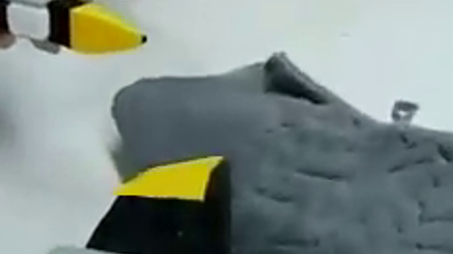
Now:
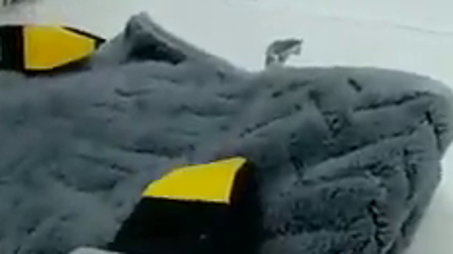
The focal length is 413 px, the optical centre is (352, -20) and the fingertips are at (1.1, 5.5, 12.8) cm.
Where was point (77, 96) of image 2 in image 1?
[243, 122]
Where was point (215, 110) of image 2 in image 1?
[356, 150]
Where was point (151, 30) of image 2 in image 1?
[291, 70]
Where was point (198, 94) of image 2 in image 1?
[339, 134]
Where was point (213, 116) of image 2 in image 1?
[355, 154]
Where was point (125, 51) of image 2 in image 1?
[266, 83]
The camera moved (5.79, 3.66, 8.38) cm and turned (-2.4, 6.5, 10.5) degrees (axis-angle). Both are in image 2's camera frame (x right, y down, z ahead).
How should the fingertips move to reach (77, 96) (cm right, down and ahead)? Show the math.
Same point in image 1: (243, 122)
Lens distortion: too large to triangulate
Depth by eye ≈ 17.5 cm
Right of the camera ≈ -14.4 cm
Down from the camera ≈ 6.1 cm
Offset = (right, down, depth) - fingertips = (-14.4, 6.1, 17.5) - (1.1, 5.5, 12.8) = (-15.5, 0.6, 4.7) cm
Between the fingers? no
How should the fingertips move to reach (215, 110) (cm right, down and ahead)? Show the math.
Same point in image 1: (356, 150)
Lens distortion: too large to triangulate
Depth by eye ≈ 18.0 cm
Right of the camera ≈ -6.4 cm
Down from the camera ≈ 6.1 cm
Offset = (right, down, depth) - fingertips = (-6.4, 6.1, 18.0) - (1.1, 5.5, 12.8) = (-7.5, 0.6, 5.2) cm
Between the fingers? no
